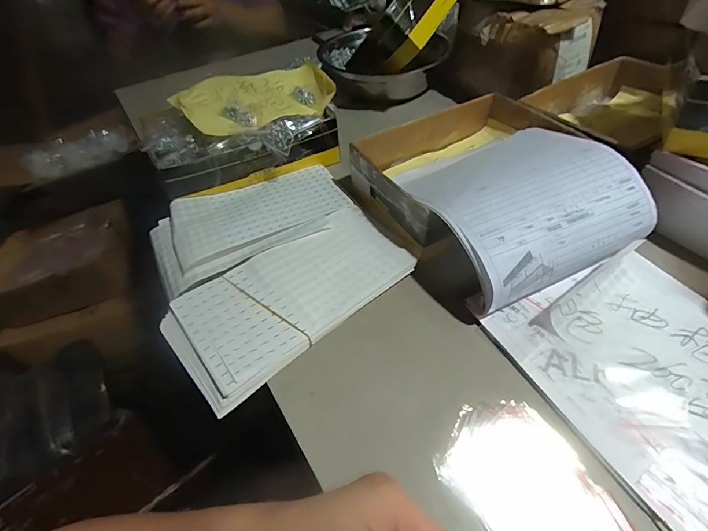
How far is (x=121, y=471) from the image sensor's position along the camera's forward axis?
607 mm

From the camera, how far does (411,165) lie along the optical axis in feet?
1.817

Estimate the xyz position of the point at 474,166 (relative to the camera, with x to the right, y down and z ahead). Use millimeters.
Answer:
(145, -119, 462)

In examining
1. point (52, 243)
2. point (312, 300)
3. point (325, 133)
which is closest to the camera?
point (312, 300)

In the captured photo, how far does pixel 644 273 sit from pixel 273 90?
0.559 meters

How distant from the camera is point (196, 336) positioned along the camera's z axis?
0.382 m

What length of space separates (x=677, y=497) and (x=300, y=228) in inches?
16.33

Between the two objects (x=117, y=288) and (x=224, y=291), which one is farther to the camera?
(x=117, y=288)

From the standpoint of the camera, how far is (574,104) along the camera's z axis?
0.624m

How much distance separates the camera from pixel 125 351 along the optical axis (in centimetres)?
101.4

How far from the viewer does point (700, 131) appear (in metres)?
0.393

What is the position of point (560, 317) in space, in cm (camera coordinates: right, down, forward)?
(19.5, 5.0, 36.4)

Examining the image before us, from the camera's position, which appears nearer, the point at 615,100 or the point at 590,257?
the point at 590,257

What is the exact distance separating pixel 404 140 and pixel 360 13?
905mm

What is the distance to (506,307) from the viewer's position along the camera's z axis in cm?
38.8

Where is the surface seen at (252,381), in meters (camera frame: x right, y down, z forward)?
(-0.092, 0.105, 0.349)

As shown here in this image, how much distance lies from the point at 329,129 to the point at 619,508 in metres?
0.514

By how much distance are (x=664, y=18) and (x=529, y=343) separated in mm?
585

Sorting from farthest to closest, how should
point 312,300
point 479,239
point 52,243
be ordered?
point 52,243 → point 312,300 → point 479,239

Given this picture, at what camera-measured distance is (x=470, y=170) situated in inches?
17.76

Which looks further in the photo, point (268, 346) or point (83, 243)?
point (83, 243)

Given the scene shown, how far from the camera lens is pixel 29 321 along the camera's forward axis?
986mm

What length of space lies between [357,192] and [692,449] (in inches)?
16.26
